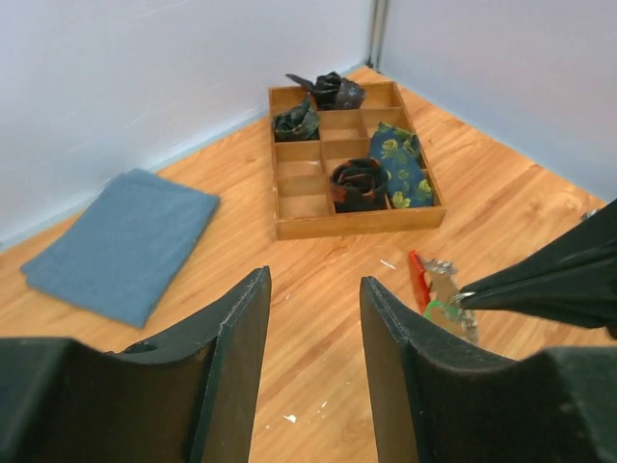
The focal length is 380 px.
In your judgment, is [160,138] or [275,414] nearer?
[275,414]

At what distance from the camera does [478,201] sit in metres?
0.642

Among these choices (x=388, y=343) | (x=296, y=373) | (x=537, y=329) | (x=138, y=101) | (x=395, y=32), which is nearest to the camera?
(x=388, y=343)

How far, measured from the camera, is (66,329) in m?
0.501

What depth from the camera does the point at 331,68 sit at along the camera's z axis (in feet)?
2.829

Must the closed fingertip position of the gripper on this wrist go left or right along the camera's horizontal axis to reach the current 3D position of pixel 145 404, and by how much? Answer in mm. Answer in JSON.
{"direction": "left", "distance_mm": 23}

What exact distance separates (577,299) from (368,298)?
0.143m

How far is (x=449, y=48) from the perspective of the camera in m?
0.766

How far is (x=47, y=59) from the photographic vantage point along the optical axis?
49.1cm

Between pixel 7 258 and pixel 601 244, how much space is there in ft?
2.363

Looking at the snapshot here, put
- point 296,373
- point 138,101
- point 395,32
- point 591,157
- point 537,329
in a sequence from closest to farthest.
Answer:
point 296,373, point 537,329, point 138,101, point 591,157, point 395,32

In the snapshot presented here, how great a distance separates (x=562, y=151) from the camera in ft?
2.302

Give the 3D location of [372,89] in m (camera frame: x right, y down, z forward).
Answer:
(0.119, -0.297, 0.766)

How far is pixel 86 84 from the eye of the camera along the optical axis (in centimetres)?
53.9

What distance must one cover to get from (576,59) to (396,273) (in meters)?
0.466

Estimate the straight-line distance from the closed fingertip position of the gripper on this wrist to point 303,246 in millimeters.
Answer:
435

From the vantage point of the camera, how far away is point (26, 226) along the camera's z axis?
1.971 feet

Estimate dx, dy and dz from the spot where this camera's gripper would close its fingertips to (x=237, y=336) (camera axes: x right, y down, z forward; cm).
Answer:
(-1.9, 0.8, -5.2)

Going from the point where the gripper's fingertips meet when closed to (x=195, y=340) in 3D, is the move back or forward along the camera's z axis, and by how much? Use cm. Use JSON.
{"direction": "back", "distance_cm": 6.9}

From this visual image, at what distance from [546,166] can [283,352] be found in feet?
2.060

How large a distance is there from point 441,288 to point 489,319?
317 millimetres

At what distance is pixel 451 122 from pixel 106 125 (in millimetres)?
641

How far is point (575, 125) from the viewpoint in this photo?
66.2cm

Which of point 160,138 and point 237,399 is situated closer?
point 237,399

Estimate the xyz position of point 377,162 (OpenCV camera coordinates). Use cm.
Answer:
(9.8, -11.3, 58.9)

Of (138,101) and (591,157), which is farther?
(591,157)

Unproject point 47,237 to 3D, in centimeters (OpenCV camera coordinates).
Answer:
(-42.3, 0.4, 59.0)
